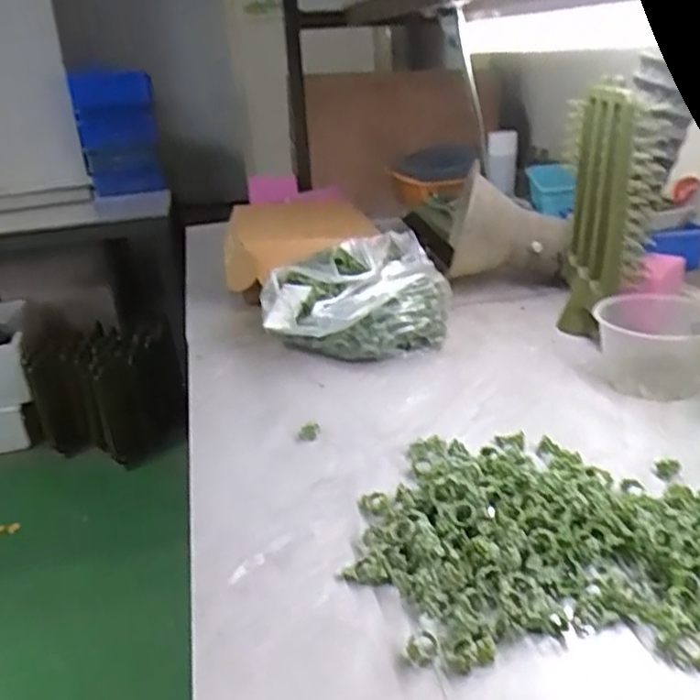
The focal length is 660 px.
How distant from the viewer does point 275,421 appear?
78.7cm

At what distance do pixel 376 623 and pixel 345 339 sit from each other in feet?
1.48

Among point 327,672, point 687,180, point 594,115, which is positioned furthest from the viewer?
point 687,180

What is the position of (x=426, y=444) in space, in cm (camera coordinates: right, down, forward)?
(7.9, 9.8, 68.7)

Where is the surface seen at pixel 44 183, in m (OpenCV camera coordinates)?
(-1.110, -0.604, 2.405)

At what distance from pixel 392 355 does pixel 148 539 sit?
1.20 meters

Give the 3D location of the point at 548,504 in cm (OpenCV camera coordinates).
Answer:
(16.6, 12.9, 55.5)

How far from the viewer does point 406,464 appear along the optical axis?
2.230 feet

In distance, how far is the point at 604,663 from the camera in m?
0.46

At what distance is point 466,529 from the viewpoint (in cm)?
54.8

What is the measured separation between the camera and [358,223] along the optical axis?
1419mm

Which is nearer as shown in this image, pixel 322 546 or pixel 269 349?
pixel 322 546

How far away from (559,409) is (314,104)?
109.9 cm

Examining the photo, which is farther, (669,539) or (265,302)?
(265,302)

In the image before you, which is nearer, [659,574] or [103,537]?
[659,574]

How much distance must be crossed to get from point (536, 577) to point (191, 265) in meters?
0.96

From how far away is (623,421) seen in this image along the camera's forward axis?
0.73 meters

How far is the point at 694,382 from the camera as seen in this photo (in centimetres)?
77.6

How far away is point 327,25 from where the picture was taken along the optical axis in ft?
4.84

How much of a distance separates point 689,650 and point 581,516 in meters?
0.12

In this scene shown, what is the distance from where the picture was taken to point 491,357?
0.92 m

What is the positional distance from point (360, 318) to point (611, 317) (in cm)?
30.9

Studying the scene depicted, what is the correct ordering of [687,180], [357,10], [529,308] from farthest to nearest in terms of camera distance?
[357,10], [687,180], [529,308]
